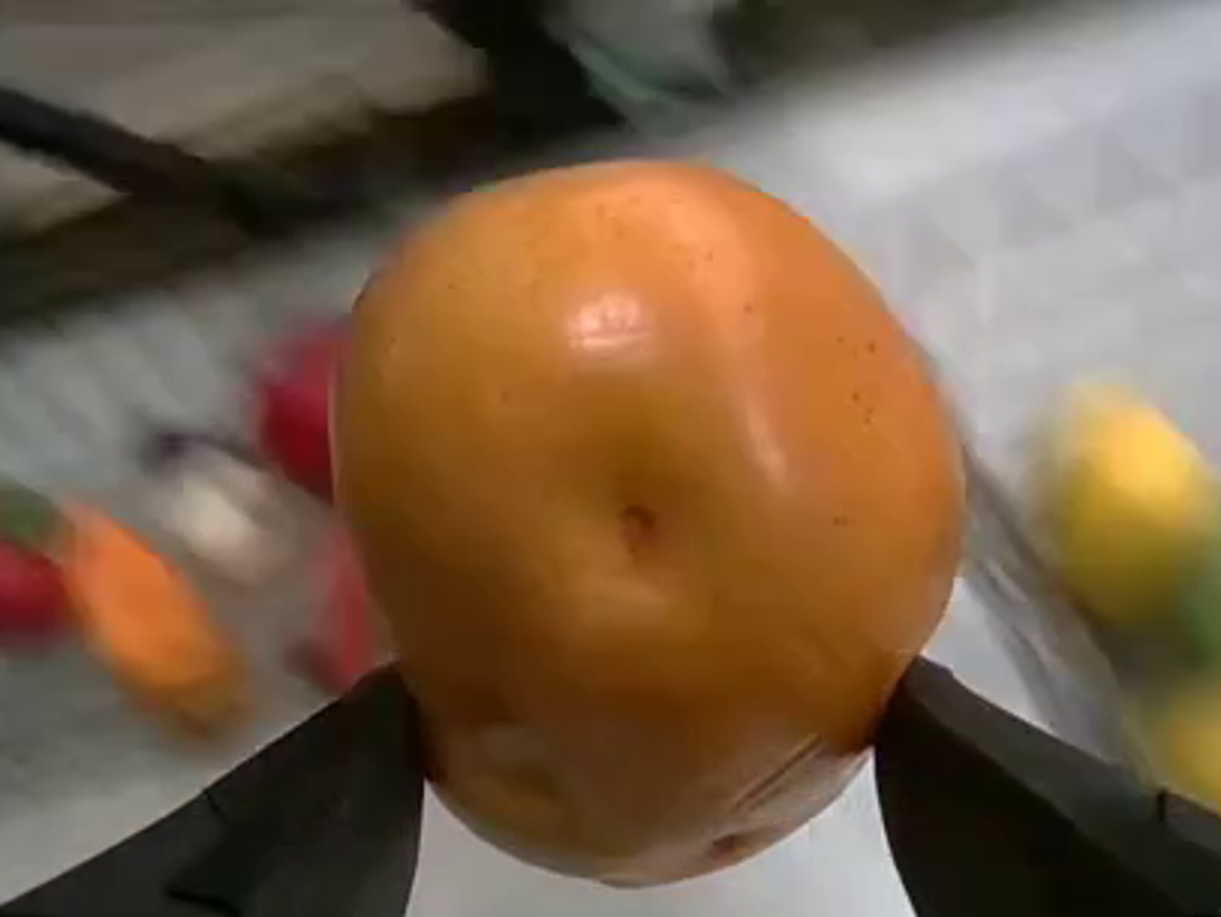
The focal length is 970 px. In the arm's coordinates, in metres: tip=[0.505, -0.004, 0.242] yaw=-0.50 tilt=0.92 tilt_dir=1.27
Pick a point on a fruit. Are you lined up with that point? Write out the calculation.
Fruit: at (648, 515)
Spot straight below the gripper: (644, 710)
Offset right in the picture ≈ 0.006 m
Offset up in the picture ≈ 0.006 m
Picture right, in the arm's axes = (cos(yaw), sin(yaw)) = (cos(-0.50), sin(-0.50)) = (0.878, -0.479)
Picture up, in the arm's axes = (-sin(yaw), cos(yaw)) = (0.479, 0.878)
Move = offset right * picture right + offset up * picture up = 0.006 * (0.878, -0.479) + 0.006 * (0.479, 0.878) = (0.008, 0.002) m
New position = tip + move = (0.505, -0.004) + (0.008, 0.002) = (0.513, -0.002) m
Length of the move = sqrt(0.008^2 + 0.002^2) = 0.008 m
Lined up (within 0.02 m)? 0.008 < 0.02, so yes
